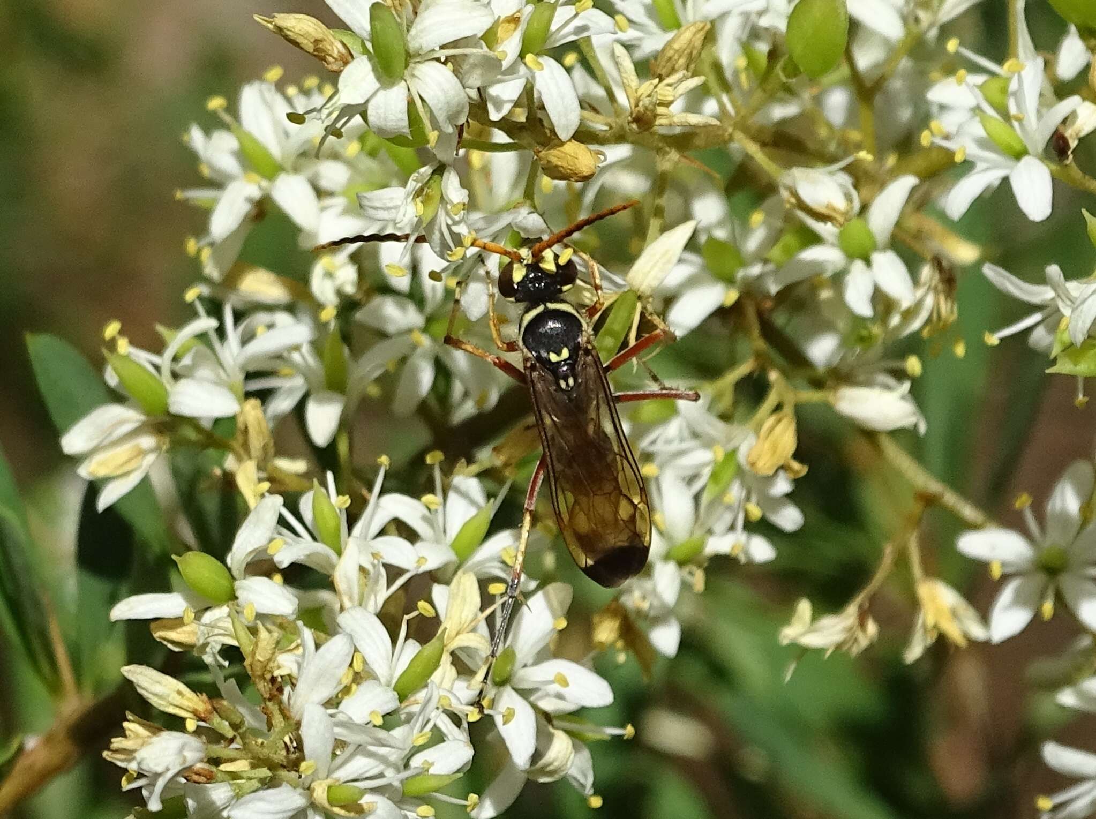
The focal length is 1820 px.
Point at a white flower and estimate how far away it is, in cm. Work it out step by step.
Pixel: (1016, 158)
Endpoints: (959, 217), (1042, 61)
Apparent span = √((1042 − 959)² + (217 − 61)²) = 177 px
Real span ≈ 1.1 cm
Depth = focal length × real span / apparent span = 1820 × 1.1 / 177 = 11.3 cm
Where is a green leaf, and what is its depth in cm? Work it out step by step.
Pixel: (73, 406)
Endpoints: (35, 333), (167, 550)
Apparent span = √((167 − 35)² + (550 − 333)²) = 254 px
Real span ≈ 1.6 cm
Depth = focal length × real span / apparent span = 1820 × 1.6 / 254 = 11.5 cm
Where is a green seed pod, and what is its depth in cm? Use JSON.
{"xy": [325, 519], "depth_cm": 10.7}
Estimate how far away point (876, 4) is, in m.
0.11
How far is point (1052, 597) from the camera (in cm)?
11.9
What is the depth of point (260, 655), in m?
0.10
